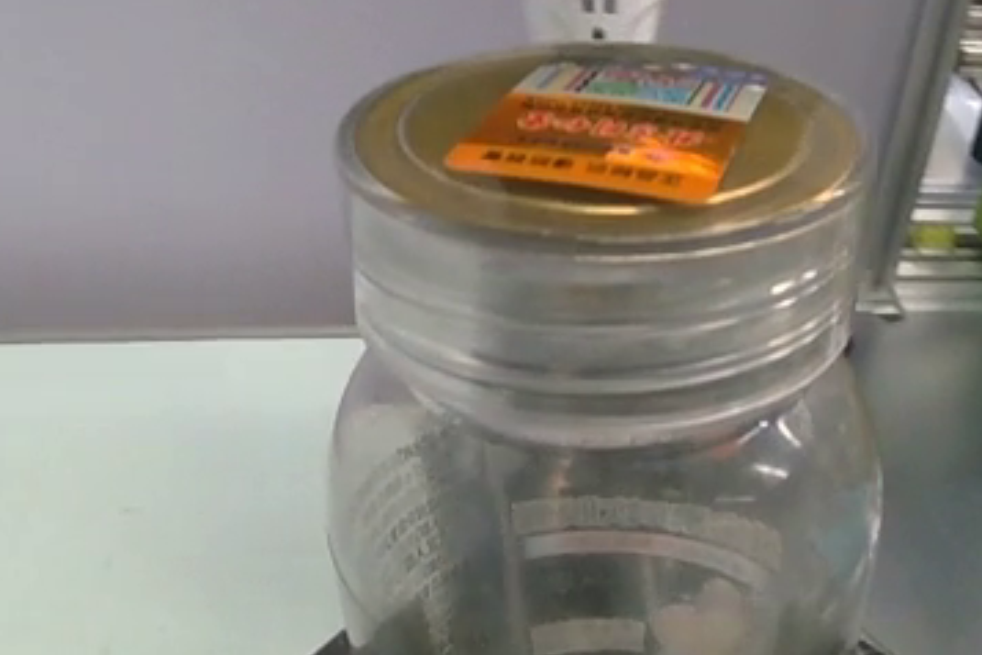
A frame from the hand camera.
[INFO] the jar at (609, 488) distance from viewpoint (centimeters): 8.1
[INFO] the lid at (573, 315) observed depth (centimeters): 7.2
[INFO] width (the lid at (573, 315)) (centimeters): 3.7
